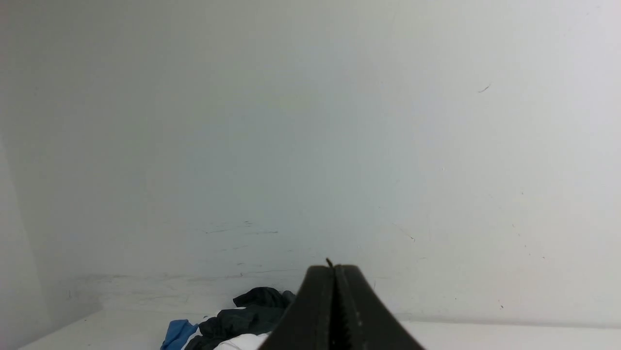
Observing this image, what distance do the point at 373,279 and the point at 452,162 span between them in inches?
11.17

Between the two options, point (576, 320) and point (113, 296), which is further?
point (113, 296)

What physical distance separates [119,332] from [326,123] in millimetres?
637

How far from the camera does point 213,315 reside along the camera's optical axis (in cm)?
101.7

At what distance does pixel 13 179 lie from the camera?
44.63 inches

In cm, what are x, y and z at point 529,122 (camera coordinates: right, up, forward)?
(35.5, 10.3, 75.2)

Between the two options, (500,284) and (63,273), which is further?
(63,273)

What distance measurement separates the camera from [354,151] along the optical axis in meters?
0.851

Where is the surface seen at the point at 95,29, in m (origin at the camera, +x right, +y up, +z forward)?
(-0.492, 0.336, 0.972)

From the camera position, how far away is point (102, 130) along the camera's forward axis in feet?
3.342

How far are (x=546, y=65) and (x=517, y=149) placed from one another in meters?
0.144

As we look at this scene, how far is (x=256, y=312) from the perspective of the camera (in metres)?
0.884

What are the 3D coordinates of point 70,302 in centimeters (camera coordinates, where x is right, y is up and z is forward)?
(-65.2, -31.1, 115.5)

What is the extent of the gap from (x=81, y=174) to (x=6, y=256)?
0.991ft

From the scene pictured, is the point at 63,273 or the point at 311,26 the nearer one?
the point at 311,26

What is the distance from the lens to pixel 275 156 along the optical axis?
0.902m

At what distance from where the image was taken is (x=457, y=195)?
0.810 meters

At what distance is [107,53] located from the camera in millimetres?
975

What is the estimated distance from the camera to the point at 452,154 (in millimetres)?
798

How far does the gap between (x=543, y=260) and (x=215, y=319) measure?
0.623 metres

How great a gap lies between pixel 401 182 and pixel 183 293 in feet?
1.918
